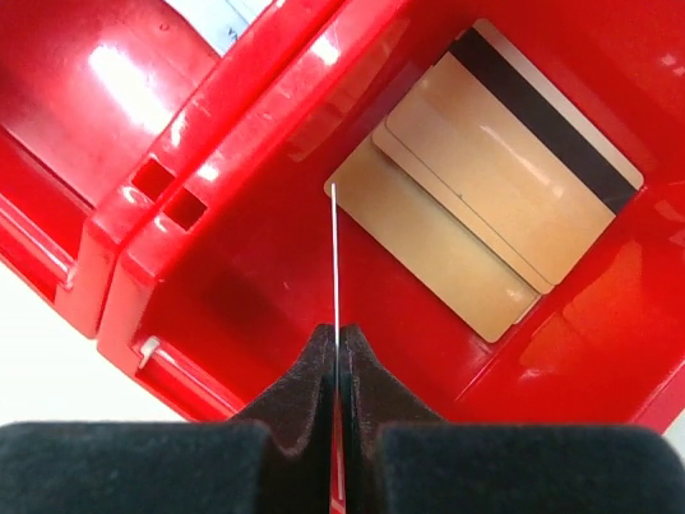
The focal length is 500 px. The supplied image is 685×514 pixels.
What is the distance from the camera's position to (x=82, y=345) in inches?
7.12

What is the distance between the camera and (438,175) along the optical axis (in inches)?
6.94

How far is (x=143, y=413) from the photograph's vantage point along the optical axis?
182 mm

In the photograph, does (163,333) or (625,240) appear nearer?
(163,333)

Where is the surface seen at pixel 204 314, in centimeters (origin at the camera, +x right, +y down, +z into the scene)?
(-4.5, 1.9, 16.1)

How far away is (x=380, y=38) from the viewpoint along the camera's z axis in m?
0.111

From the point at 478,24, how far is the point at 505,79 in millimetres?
21

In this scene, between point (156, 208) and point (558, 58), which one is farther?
point (558, 58)

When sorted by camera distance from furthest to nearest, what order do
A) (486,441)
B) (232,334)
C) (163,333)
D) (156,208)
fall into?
(232,334), (163,333), (156,208), (486,441)

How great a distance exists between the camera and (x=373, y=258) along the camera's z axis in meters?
0.180

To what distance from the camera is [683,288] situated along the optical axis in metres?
0.146

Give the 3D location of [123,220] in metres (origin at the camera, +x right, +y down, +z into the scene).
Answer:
(-0.047, -0.008, 0.107)

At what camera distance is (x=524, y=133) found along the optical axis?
178mm

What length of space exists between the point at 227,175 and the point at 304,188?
0.069 m

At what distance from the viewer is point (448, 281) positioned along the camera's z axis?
17.8cm

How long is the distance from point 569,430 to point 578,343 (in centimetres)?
14.6

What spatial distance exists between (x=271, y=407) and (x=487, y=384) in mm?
119

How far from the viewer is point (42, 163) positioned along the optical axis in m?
0.173

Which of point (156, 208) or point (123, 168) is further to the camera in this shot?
point (123, 168)

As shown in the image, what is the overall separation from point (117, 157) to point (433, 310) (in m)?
0.123

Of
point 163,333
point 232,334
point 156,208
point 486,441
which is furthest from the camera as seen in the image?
point 232,334

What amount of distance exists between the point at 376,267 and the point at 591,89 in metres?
0.095

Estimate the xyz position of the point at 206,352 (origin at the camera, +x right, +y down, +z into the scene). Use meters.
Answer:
(-0.040, 0.028, 0.144)
